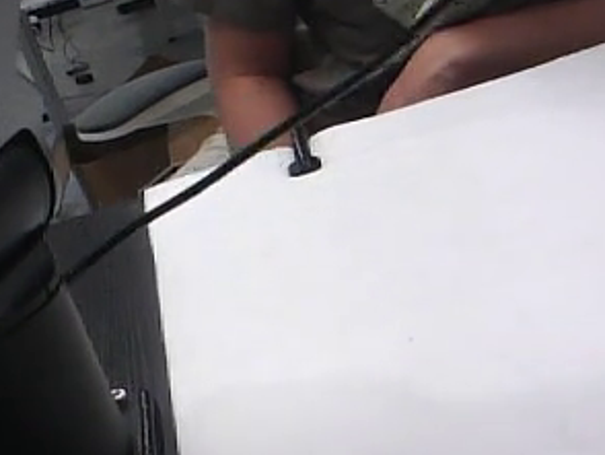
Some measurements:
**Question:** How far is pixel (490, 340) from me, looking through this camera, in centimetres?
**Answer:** 45 cm

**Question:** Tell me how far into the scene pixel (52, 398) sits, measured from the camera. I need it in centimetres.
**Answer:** 38 cm

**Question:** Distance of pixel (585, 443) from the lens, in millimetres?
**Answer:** 375 mm

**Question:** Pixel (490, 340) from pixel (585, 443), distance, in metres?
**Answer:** 0.08 m

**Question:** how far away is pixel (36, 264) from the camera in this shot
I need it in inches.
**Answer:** 15 in

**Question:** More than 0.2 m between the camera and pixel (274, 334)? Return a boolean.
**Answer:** True

